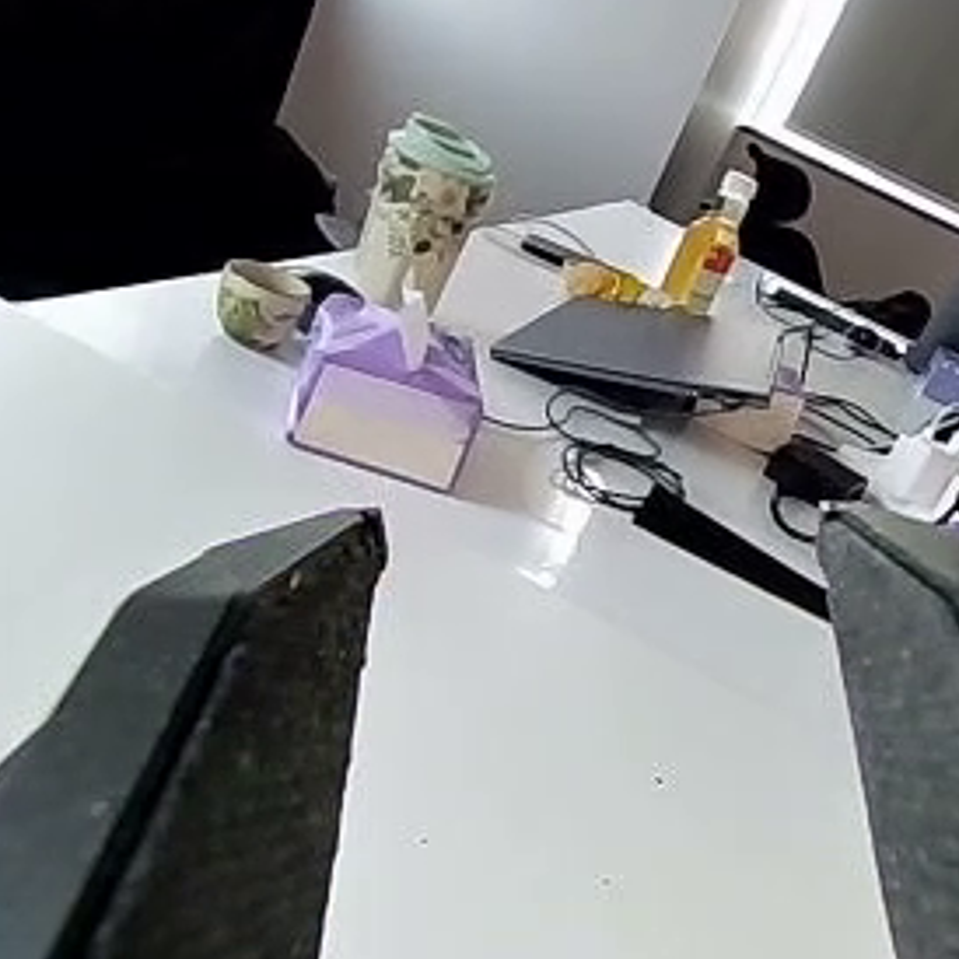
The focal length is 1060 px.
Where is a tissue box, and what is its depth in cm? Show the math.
Position in the image: (393, 414)
Endpoints: (303, 366), (481, 421)
Span in pixels = √((481 - 303)² + (421 - 366)²) = 186 px
True span ≈ 10.0 cm
Distance = focal length · true span / span in pixels = 1060 · 10.0 / 186 = 57.0 cm
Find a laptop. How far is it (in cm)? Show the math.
Position in the image: (628, 355)
Endpoints: (495, 344), (771, 370)
Span in pixels = √((771 - 495)² + (370 - 344)²) = 277 px
True span ≈ 23.7 cm
Distance = focal length · true span / span in pixels = 1060 · 23.7 / 277 = 90.7 cm
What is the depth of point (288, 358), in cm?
67.8
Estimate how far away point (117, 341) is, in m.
0.597
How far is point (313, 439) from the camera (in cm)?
58.0
